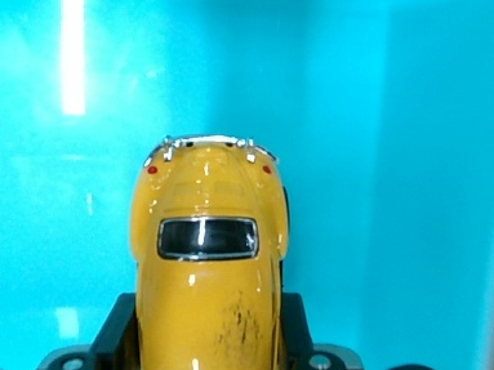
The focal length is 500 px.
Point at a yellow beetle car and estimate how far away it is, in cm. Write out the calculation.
Position in the image: (208, 217)
Opposite edges: (137, 285), (280, 285)
Size in the image = 280 - 137 = 143 px
Real size ≈ 4.0 cm
Depth = focal length × real size / size in the image = 500 × 4.0 / 143 = 14.0 cm
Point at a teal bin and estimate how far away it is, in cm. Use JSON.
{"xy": [17, 48], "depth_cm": 24.0}
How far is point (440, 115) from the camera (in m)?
0.216
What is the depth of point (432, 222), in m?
0.225
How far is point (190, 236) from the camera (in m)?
0.131
